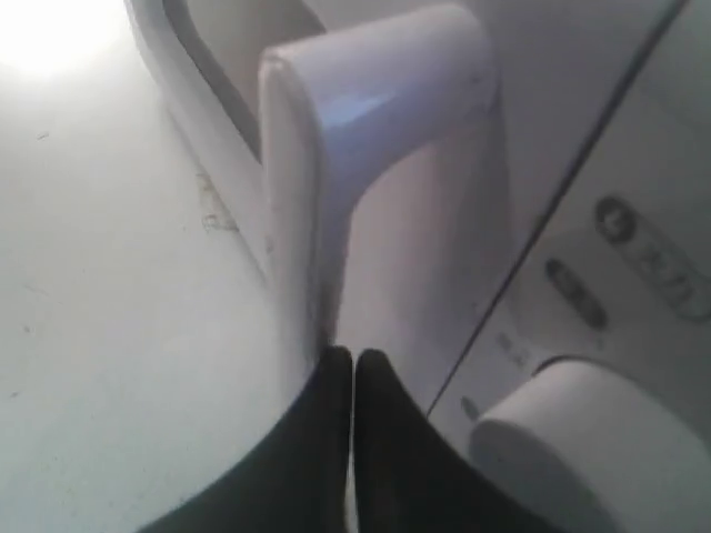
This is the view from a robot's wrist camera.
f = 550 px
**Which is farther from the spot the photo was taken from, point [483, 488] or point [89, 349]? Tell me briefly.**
That's point [89, 349].

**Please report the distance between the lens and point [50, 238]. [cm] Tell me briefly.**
I'd say 31.9 centimetres.

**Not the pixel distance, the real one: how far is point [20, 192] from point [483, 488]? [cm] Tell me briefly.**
The distance is about 34.9 centimetres.

